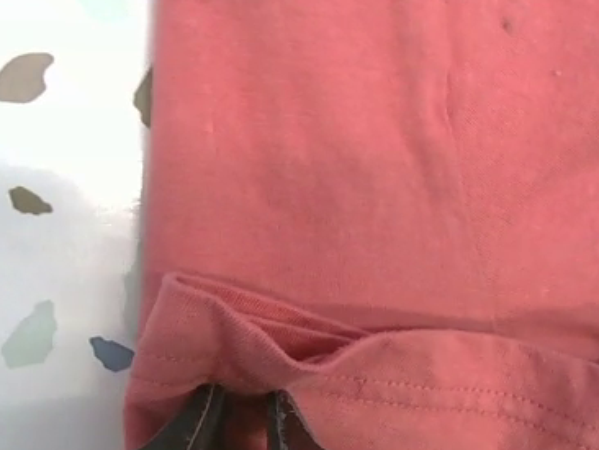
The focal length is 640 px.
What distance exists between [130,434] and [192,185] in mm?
59

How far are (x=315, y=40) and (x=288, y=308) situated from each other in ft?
0.209

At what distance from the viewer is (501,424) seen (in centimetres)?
17.1

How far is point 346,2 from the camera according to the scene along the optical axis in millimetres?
159

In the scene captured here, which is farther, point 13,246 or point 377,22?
point 377,22

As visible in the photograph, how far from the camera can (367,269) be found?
16.1 cm

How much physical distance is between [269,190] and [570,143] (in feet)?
0.290

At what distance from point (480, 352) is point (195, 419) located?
8.7 cm

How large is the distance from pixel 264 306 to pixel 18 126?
66 millimetres

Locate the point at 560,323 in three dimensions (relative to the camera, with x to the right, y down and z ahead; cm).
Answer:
(7.5, 2.8, 18.3)

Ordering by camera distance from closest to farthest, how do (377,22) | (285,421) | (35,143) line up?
(285,421) → (35,143) → (377,22)

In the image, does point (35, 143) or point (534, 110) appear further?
point (534, 110)

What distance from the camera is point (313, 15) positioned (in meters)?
0.156

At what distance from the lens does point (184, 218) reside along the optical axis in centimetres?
14.5

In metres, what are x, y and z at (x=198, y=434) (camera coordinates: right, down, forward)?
(-0.017, 0.036, 0.107)

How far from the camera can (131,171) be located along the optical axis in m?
0.142

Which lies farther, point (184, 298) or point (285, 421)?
point (184, 298)

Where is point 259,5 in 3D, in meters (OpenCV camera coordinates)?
(-0.009, -0.050, 0.151)

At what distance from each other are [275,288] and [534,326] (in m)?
0.078

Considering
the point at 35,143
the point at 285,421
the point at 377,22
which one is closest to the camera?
the point at 285,421

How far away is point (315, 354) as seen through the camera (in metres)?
0.155

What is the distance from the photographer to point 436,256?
168 millimetres

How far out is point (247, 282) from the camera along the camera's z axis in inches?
5.90
